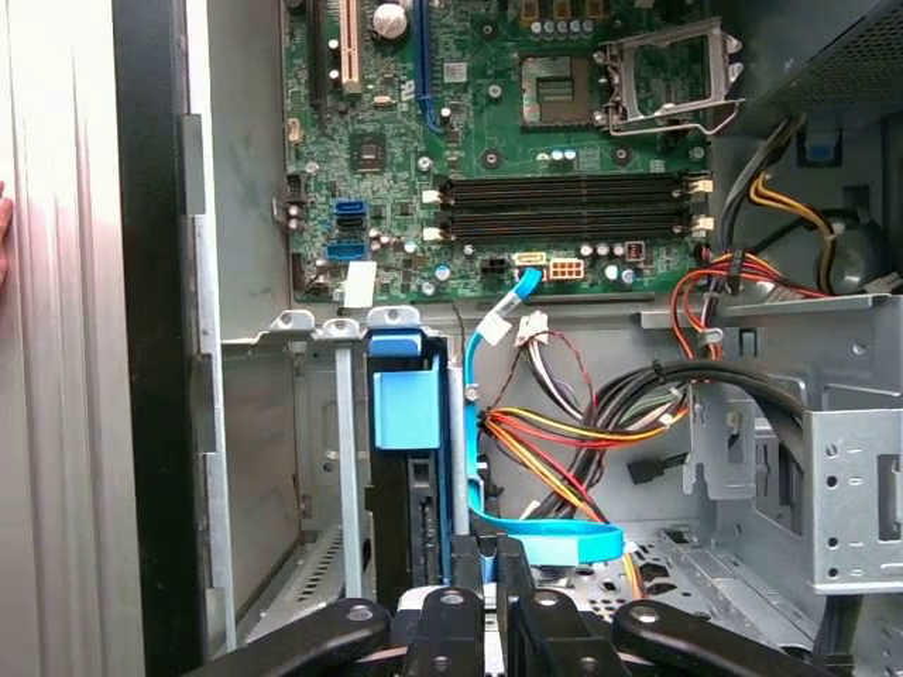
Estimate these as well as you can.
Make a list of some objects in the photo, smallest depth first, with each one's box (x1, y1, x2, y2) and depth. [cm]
black cable bundle: [813, 595, 863, 674], 19.8 cm
black cable bundle: [532, 360, 806, 518], 23.7 cm
black cable bundle: [703, 117, 806, 324], 30.5 cm
white cable connector: [863, 272, 903, 293], 31.5 cm
metal CPU socket bracket: [594, 17, 744, 137], 31.9 cm
green motherboard: [285, 0, 708, 302], 32.5 cm
white cable connector: [514, 310, 549, 347], 32.8 cm

